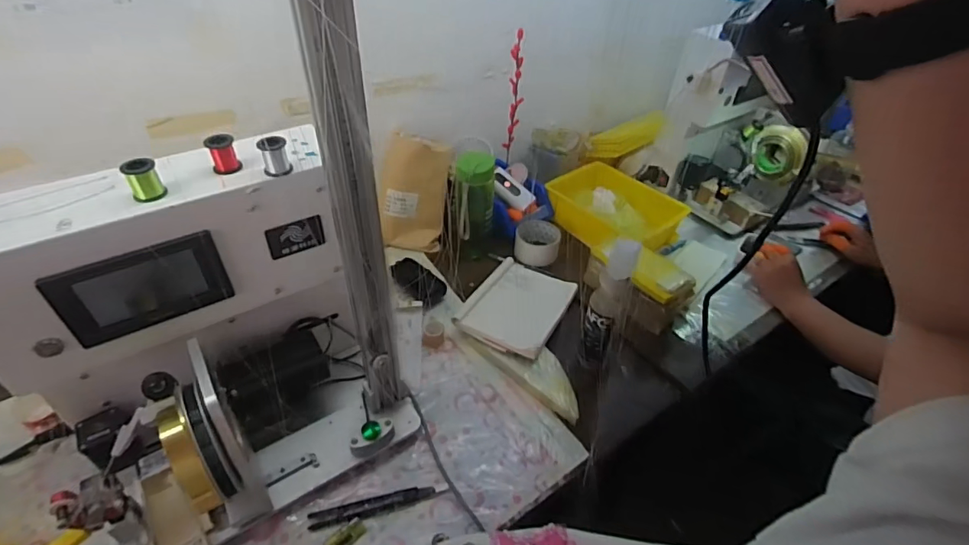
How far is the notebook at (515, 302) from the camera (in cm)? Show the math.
Edge pixels: (535, 270), (492, 346)
Actual size ≈ 14.8 cm
Size in pixels = √((535 − 492)² + (346 − 270)²) = 87 px
Focal length ≈ 490 px
Distance from the camera = focal length × actual size ÷ size in pixels = 490 × 14.8 ÷ 87 = 83.4 cm
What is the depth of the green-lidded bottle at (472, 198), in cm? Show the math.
Edge pixels: (474, 151), (474, 258)
Actual size ≈ 19.5 cm
Size in pixels = 258 − 151 = 107 px
Distance from the camera = focal length × actual size ÷ size in pixels = 490 × 19.5 ÷ 107 = 89.3 cm
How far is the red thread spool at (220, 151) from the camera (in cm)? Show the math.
Edge pixels: (216, 134), (228, 174)
Actual size ≈ 4.2 cm
Size in pixels = √((228 − 216)² + (174 − 134)²) = 42 px
Distance from the camera = focal length × actual size ÷ size in pixels = 490 × 4.2 ÷ 42 = 49.0 cm
